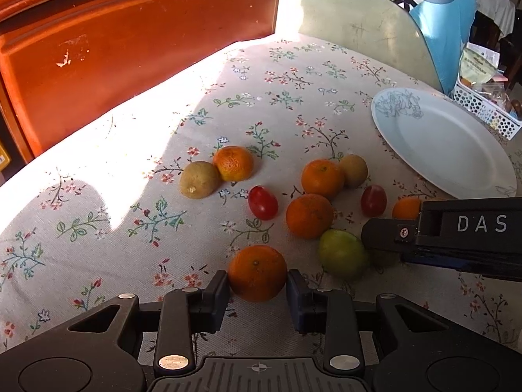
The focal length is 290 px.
Question: To bring the white basket located at (475, 103) to the red tomato located at (262, 202), should the robot move it toward the left or the right side of the image?
Answer: Left.

Question: Versus the kiwi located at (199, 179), is the white plate located at (436, 137) closer or farther in camera depth?
Answer: Farther.

Question: In terms of width, is the kiwi smaller than 2in? Reply YES or NO.
Answer: YES.

Question: left or right: which way does the white basket located at (475, 103) go to reach the kiwi?
Answer: Left.

Question: With the kiwi as reference, answer right or left: where is the white plate located at (436, 137) in the image?
Answer: Right.

Question: Would you say the red tomato located at (262, 202) is wider than 2in? Reply YES or NO.
Answer: NO.

Question: Thinking about the white plate located at (436, 137), would the red tomato located at (262, 202) need to go farther away from the camera or closer to the camera to end up in the same spot?
Answer: Farther.

